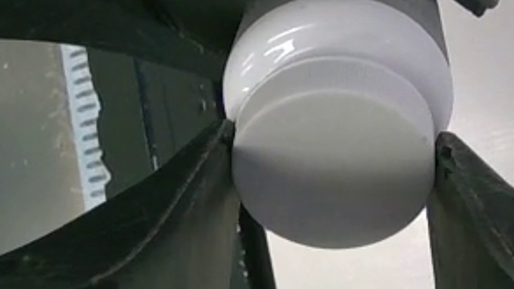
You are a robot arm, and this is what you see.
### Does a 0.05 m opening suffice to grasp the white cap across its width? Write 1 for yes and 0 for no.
1

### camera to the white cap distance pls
Along the camera's viewing axis, the white cap is 0.126 m out.

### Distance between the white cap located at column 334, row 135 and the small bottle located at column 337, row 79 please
Straight-line distance, the white cap located at column 334, row 135 to the small bottle located at column 337, row 79: 0.010 m.

